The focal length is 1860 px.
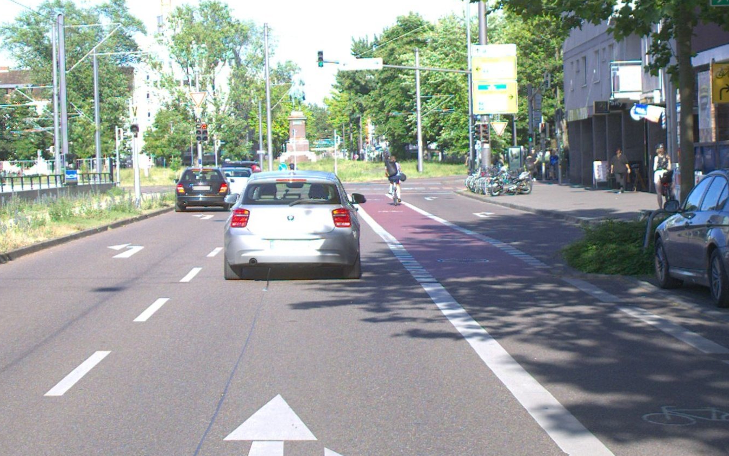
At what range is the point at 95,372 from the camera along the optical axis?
1342 centimetres

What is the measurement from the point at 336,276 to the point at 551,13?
6425 millimetres

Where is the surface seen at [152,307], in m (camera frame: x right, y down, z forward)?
(-2.17, 0.82, 19.06)

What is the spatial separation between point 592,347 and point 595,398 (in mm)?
3477

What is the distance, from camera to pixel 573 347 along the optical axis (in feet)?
51.1

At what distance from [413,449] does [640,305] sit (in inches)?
419

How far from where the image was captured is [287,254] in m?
22.9

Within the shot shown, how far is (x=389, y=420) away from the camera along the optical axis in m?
11.0

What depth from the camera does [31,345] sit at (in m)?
15.2

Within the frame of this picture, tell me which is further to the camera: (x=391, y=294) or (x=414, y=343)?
(x=391, y=294)

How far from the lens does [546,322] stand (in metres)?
18.0

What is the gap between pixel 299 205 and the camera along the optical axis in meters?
23.0

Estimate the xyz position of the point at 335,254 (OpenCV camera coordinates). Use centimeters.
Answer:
(-35, 32, 2294)

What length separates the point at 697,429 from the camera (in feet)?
35.3

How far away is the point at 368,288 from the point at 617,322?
5.24 meters

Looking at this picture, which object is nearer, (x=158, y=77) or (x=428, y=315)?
(x=428, y=315)

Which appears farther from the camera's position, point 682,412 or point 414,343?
point 414,343

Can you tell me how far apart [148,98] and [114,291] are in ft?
110

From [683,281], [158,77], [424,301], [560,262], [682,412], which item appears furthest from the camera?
[158,77]

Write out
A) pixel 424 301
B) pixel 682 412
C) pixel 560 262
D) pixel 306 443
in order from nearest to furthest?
pixel 306 443 < pixel 682 412 < pixel 424 301 < pixel 560 262

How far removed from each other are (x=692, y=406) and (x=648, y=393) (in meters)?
0.72

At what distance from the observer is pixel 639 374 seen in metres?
13.7

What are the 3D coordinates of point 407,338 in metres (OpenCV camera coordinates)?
(0.37, 0.95, 16.03)
